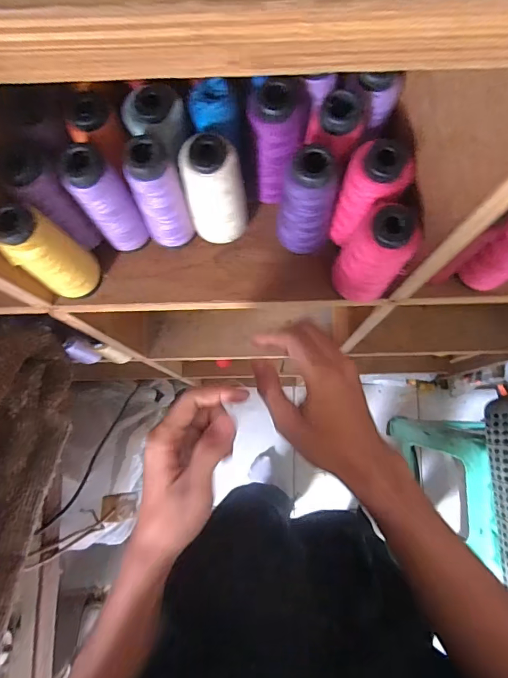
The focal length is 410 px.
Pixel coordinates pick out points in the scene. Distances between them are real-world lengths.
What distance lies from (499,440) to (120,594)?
28.37 inches

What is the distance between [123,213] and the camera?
0.34 meters

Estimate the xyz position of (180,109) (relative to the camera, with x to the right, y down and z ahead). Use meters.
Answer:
(-0.056, -0.177, 0.315)

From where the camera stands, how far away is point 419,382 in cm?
130.8

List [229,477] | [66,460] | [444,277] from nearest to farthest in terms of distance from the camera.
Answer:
[444,277] → [66,460] → [229,477]

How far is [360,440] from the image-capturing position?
30.0 centimetres

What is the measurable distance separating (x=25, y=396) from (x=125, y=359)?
0.764 feet

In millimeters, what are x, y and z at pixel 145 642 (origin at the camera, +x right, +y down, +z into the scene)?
(-80, 224, 303)

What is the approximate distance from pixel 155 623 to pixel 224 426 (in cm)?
16.2

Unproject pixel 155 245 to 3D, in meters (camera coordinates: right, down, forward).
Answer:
(-0.097, -0.092, 0.405)

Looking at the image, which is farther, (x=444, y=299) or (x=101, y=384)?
(x=101, y=384)

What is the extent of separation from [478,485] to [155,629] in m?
0.75

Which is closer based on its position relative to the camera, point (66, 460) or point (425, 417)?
point (66, 460)

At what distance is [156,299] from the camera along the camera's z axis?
0.40 meters

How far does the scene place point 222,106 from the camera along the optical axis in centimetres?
31.1

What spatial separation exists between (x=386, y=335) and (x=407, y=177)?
475 millimetres

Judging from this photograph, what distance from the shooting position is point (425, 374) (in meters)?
1.19

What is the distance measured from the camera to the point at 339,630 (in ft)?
2.45

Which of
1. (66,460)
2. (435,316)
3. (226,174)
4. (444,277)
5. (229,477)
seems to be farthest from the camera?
(229,477)

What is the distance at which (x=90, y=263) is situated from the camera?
14.82 inches

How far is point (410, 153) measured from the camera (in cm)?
30.5

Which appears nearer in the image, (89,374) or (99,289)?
(99,289)

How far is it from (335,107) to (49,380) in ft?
1.44
